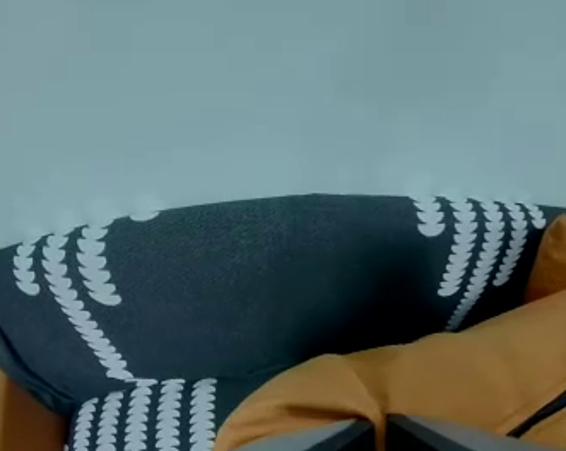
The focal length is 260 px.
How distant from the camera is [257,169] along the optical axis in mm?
349

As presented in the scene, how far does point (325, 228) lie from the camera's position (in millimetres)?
337

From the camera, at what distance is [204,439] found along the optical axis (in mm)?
351

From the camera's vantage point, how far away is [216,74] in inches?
11.03

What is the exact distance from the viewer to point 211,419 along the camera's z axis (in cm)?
38.1

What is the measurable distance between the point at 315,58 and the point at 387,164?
6.54 inches

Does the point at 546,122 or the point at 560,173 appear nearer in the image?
the point at 546,122

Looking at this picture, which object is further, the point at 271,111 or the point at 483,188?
the point at 483,188

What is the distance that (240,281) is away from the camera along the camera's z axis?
1.136 feet

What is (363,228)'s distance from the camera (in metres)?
0.339

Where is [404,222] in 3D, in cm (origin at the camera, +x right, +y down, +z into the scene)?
(16.6, -0.9, 33.9)

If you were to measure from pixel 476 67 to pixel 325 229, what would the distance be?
0.291m

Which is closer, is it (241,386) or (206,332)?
(206,332)

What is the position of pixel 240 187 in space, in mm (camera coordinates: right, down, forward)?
(-56, -50, 360)

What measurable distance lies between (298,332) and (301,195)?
209mm

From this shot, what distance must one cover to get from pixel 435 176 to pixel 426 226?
8.6 centimetres

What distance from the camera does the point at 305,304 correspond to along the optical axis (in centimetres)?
37.0

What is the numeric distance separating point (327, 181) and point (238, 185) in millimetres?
117

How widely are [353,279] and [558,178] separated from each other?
49.6cm

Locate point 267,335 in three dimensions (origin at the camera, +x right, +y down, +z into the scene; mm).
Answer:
(-30, 167, 386)

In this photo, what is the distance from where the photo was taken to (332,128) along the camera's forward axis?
32.3 centimetres
